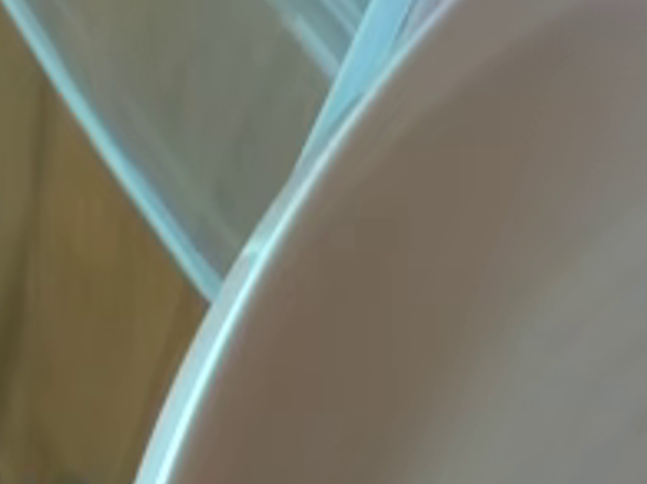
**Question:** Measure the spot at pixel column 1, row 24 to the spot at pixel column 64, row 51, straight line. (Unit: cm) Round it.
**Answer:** Somewhere around 25 cm.

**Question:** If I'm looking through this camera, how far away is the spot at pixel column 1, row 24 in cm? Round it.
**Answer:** About 58 cm from the camera.

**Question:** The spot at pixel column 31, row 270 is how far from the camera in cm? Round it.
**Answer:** Roughly 77 cm from the viewpoint.

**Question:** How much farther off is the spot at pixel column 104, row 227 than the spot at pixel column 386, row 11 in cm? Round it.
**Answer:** 41 cm farther.

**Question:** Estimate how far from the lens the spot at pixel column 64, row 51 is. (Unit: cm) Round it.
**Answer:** 35 cm from the camera.

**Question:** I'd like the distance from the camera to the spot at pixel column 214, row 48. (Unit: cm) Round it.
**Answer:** Its depth is about 48 cm.

